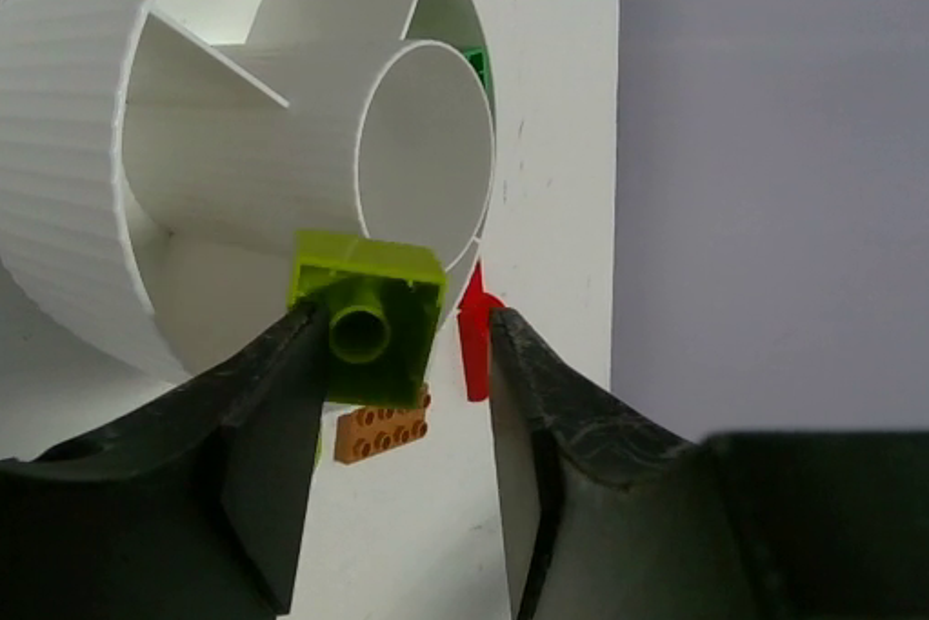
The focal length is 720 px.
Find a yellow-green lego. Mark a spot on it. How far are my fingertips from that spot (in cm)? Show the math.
Where the fingertips would meet: at (406, 322), depth: about 14.9 cm
Yellow-green lego: at (382, 290), depth: about 14.7 cm
Ahead = object depth - fingertip depth = 14.7 - 14.9 = -0.2 cm
Right of the fingertips: about -0.5 cm
Down from the fingertips: about -0.7 cm
Total distance = sqrt(ahead^2 + right^2 + down^2) = sqrt((-0.2)^2 + (-0.5)^2 + (-0.7)^2) = 0.9 cm
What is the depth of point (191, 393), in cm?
9.5
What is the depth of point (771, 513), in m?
0.032
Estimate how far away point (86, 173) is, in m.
0.144
